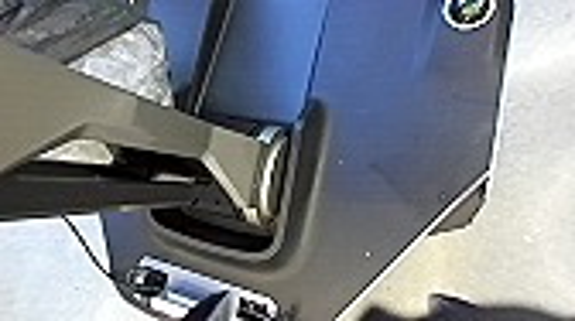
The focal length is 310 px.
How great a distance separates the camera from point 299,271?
0.395 meters

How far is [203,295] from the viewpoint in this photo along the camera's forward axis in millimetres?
436

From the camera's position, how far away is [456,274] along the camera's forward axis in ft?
1.986

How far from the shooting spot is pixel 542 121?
0.575 m

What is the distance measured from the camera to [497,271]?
584mm

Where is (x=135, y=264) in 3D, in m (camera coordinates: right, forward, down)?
(-0.238, 0.490, 0.164)

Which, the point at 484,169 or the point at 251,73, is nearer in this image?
the point at 484,169

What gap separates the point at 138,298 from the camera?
1.519 feet

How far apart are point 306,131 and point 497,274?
1.602 feet

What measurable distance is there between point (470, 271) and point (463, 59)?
433mm

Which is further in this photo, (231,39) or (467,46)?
(231,39)

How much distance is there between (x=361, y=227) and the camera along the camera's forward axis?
37.9 centimetres

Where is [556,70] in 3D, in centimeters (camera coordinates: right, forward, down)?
(50.1, 57.1, -17.1)

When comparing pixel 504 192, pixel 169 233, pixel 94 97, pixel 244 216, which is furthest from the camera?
pixel 504 192

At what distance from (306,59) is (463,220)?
0.281 metres

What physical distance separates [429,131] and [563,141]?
0.384 meters

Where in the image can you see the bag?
(77,22)

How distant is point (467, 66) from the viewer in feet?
1.197
